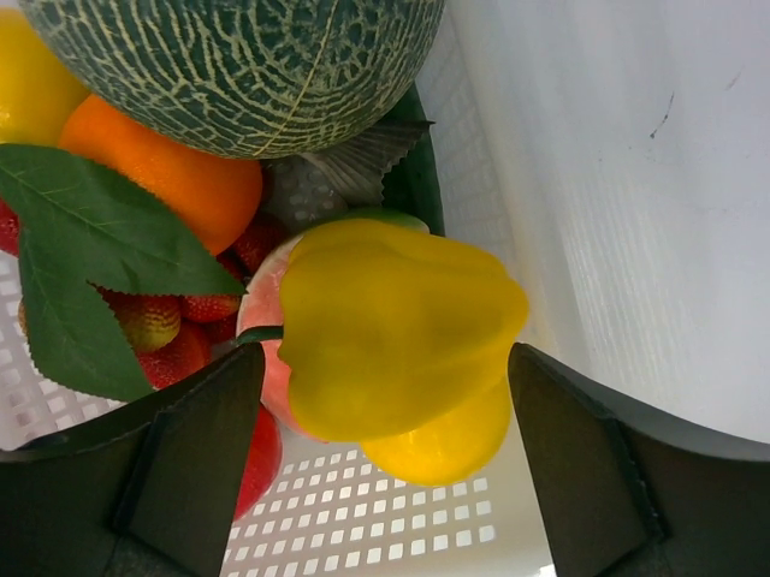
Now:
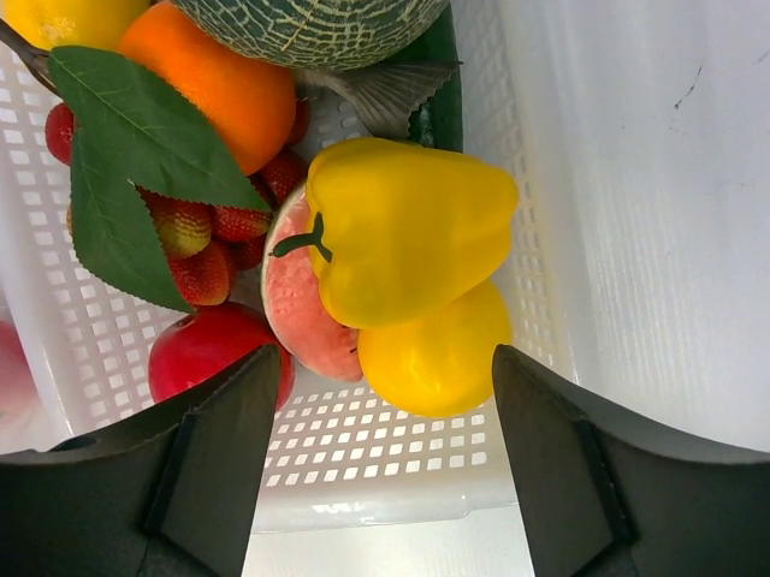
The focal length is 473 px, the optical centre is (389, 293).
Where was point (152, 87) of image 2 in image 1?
[103, 181]
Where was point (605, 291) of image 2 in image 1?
[598, 327]
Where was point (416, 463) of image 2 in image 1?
[421, 542]
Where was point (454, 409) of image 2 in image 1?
[457, 476]
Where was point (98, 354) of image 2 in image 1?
hidden
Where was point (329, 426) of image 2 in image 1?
[323, 499]
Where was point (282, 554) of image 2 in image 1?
out of view
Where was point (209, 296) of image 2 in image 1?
hidden
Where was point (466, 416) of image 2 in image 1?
[468, 481]
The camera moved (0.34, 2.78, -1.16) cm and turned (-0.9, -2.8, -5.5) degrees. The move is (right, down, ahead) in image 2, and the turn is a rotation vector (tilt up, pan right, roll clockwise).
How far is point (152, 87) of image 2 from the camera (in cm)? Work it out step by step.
Same point in image 1: (103, 181)
Lens distortion: small
Corrected for the turn = (103, 181) rotated by (0.9, 2.8, 5.5) degrees = (145, 151)
Parallax in y = 151 − 87 = 64 px
Pixels from centre = 151 − 293 = -142 px
Depth = (focal length × move down − pixels from centre × move ahead) ÷ parallax = (473 × 2.78 − (-142) × (-1.16)) ÷ 64 = (1314.94 − 164.72) ÷ 64 = 1150.22 ÷ 64 = 18.0 cm
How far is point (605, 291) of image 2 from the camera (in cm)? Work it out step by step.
Same point in image 1: (598, 327)
Lens distortion: small
Corrected for the turn = (598, 327) rotated by (0.9, 2.8, 5.5) degrees = (622, 342)
Parallax in y = 342 − 291 = 51 px
Pixels from centre = 342 − 293 = 49 px
Depth = (focal length × move down − pixels from centre × move ahead) ÷ parallax = (473 × 2.78 − 49 × (-1.16)) ÷ 51 = (1314.94 − (-56.84)) ÷ 51 = 1371.78 ÷ 51 = 26.9 cm
